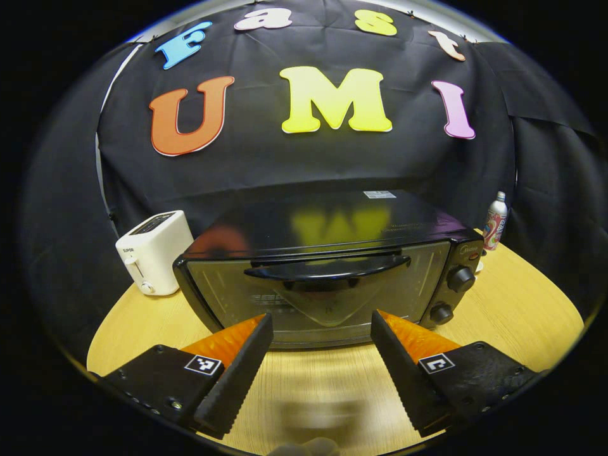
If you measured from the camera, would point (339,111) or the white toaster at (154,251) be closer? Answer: the white toaster at (154,251)
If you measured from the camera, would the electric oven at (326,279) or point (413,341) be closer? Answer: point (413,341)
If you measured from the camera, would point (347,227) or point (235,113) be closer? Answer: point (347,227)
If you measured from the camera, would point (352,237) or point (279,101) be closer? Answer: point (352,237)
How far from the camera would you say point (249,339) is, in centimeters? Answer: about 10.2 centimeters
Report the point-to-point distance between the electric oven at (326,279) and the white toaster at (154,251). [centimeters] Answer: about 34.6 centimeters
